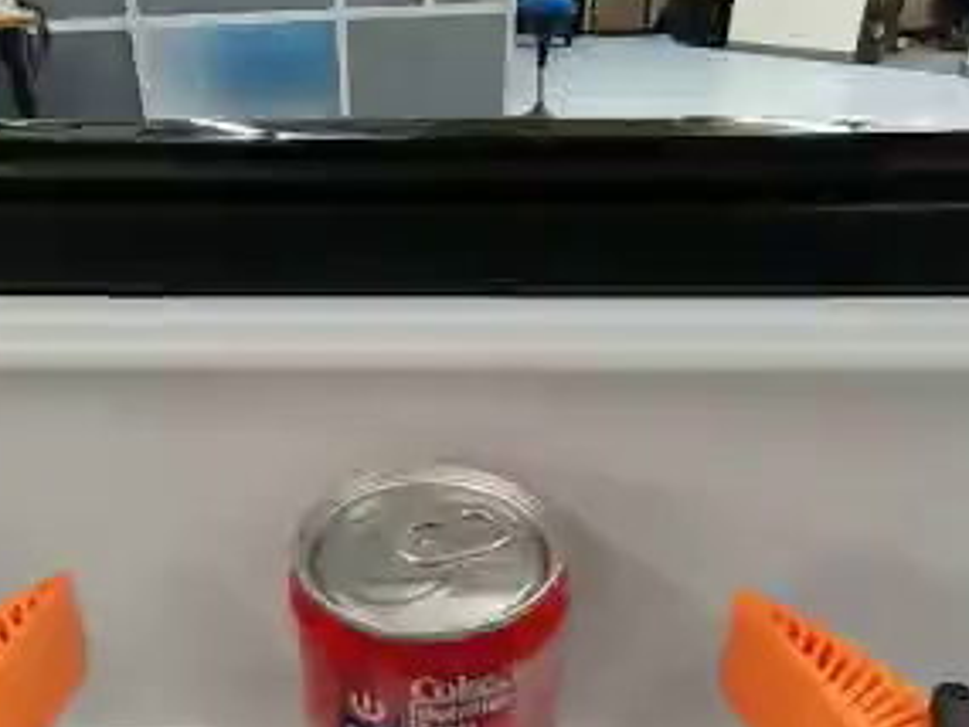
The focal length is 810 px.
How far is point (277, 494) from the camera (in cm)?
19.3
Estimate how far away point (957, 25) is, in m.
6.360
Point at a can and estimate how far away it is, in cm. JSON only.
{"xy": [430, 592], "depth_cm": 14.9}
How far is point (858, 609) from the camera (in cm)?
20.4
